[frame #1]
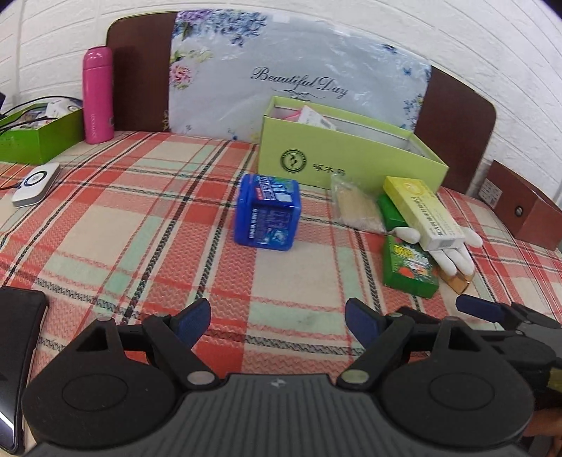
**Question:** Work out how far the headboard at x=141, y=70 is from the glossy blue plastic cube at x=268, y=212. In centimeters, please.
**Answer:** 42.5

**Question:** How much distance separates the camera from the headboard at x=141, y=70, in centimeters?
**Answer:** 37.9

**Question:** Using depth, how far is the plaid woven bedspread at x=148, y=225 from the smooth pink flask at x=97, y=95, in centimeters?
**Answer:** 33.6

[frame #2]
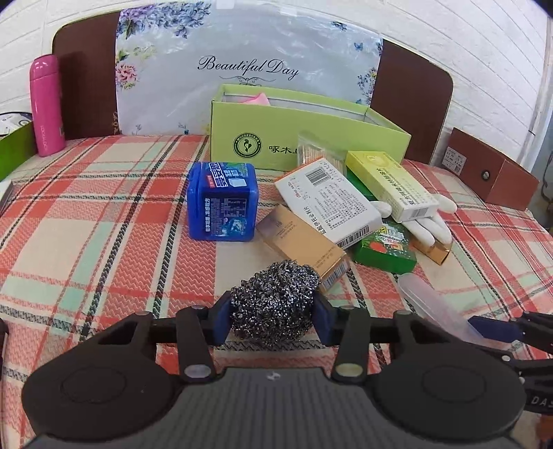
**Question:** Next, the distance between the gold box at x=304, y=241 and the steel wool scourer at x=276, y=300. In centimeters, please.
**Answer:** 7.6

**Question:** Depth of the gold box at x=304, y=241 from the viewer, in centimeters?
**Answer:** 19.7

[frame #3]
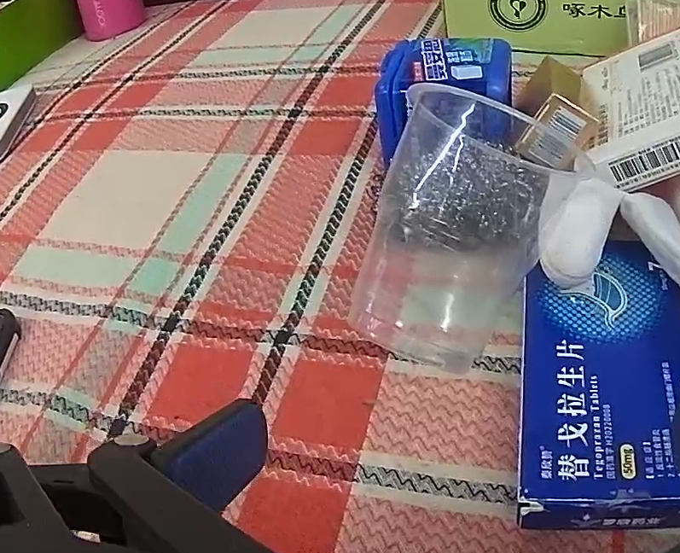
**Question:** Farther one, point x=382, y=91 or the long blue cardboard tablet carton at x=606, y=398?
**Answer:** point x=382, y=91

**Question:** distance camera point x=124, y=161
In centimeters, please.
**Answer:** 35.2

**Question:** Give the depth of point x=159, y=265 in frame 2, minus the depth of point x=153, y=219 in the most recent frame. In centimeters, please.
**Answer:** -11.7

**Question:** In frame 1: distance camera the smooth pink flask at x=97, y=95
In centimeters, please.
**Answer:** 34.5

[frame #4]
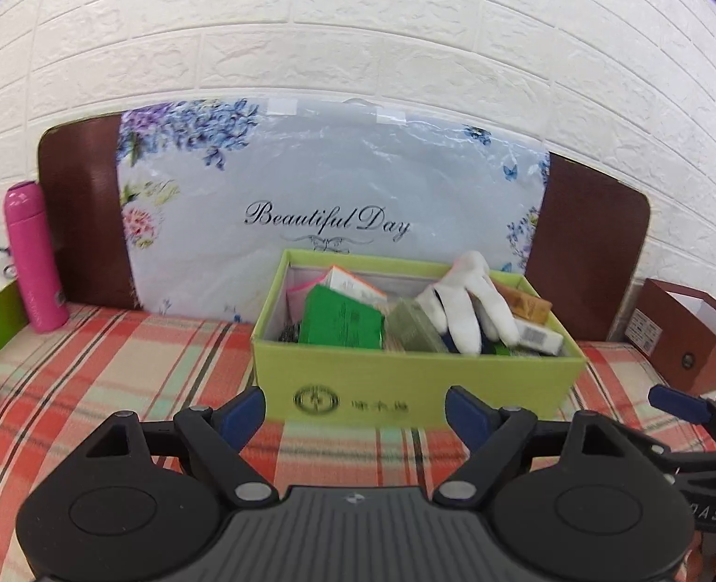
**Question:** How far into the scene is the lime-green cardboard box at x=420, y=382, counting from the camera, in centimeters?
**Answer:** 24.9

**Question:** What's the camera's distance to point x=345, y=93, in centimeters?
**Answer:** 31.4

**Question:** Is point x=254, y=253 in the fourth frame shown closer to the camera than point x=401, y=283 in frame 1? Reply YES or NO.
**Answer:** NO

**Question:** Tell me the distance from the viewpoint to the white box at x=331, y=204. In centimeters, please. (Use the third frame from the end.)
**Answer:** 22.4

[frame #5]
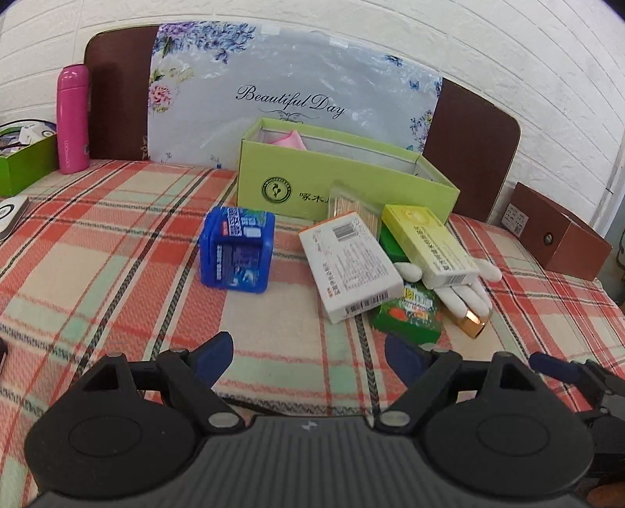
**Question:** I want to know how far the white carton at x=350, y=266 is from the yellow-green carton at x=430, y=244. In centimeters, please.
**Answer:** 10.0

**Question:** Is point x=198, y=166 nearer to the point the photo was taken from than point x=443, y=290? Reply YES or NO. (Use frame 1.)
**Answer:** NO

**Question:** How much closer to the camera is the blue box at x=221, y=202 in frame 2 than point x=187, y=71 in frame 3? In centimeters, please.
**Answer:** 23.0

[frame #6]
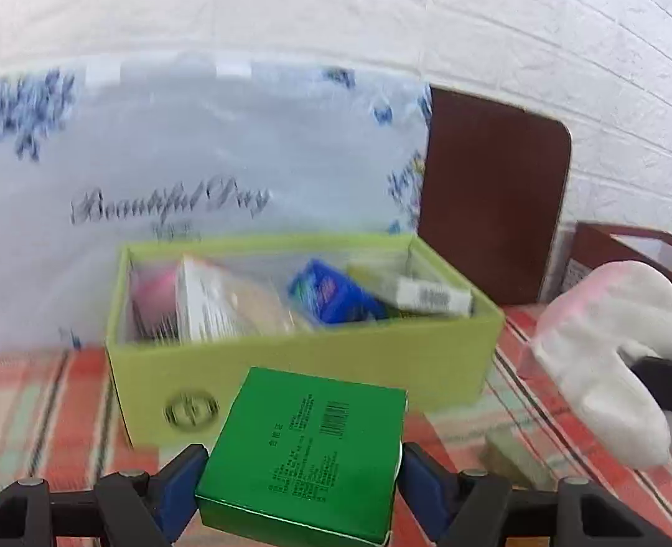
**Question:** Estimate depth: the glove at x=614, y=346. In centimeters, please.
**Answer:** 17.0

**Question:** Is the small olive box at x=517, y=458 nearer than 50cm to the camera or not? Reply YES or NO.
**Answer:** YES

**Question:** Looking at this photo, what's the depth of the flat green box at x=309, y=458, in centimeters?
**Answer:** 11.9

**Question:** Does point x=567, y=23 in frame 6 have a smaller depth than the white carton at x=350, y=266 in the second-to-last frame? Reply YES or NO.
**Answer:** NO

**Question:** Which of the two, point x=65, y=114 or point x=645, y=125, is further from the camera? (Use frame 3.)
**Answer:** point x=65, y=114

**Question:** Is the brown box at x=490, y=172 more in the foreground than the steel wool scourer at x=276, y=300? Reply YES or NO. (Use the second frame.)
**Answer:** NO

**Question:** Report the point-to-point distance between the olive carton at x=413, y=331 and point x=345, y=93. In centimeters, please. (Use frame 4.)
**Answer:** 24.5

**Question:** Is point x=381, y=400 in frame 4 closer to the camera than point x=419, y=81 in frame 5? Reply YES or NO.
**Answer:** YES

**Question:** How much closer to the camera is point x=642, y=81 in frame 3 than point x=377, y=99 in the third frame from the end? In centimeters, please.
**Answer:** 5.5

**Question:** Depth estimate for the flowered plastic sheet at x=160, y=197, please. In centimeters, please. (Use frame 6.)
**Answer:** 36.9

